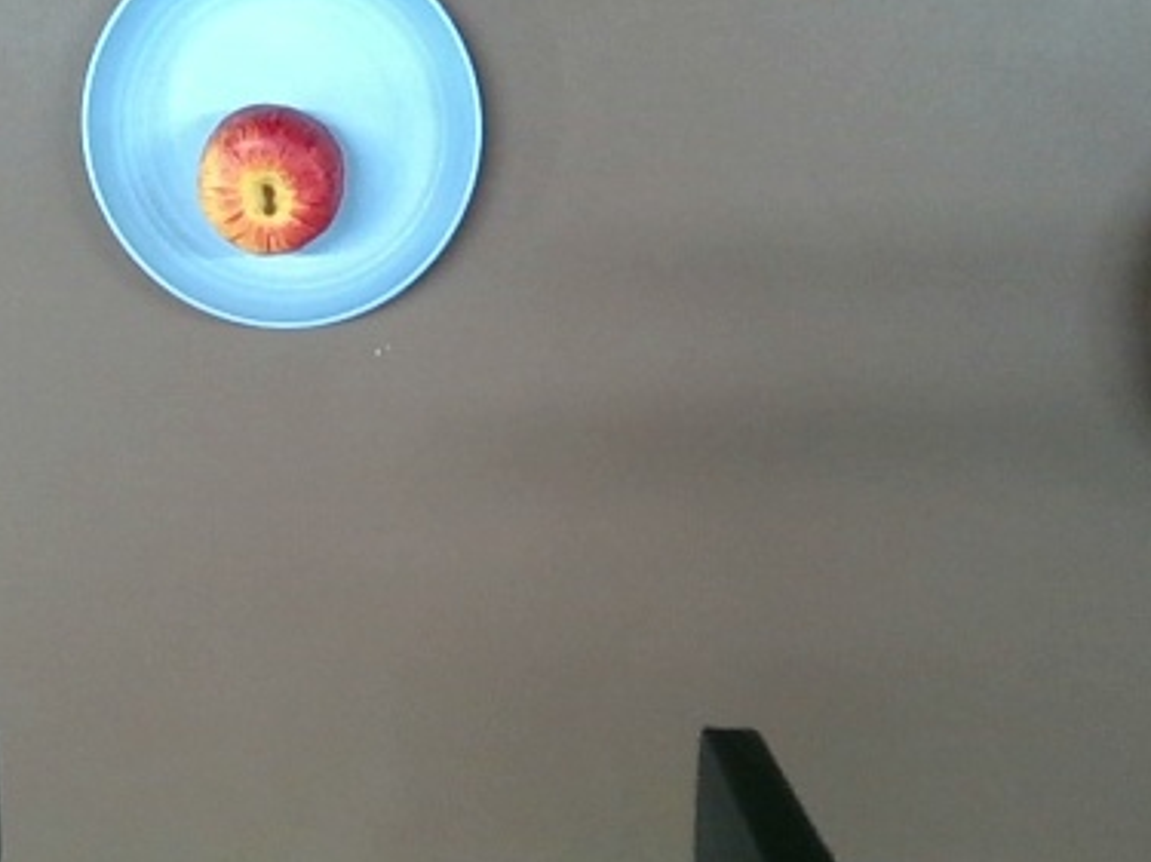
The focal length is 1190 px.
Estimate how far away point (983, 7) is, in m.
0.598
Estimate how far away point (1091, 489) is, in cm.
65.1
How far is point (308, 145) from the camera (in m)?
0.558
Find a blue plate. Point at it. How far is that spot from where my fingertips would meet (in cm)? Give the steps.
Where the fingertips would meet: at (349, 797), depth ≈ 16.4 cm
Blue plate: at (308, 19), depth ≈ 59.7 cm
Forward = object depth − fingertip depth = 59.7 − 16.4 = 43.3 cm
Right of the fingertips ≈ -4.8 cm
Down from the fingertips ≈ -22.7 cm
Total distance = √(forward² + right² + down²) = √(43.3² + (-4.8)² + (-22.7)²) = 49.1 cm
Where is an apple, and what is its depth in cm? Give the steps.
Location: (274, 167)
Opposite edges: (270, 105), (270, 253)
Span in the image = 253 − 105 = 148 px
Real span ≈ 6.9 cm
Depth = focal length × real span ÷ span in the image = 1190 × 6.9 ÷ 148 = 55.5 cm
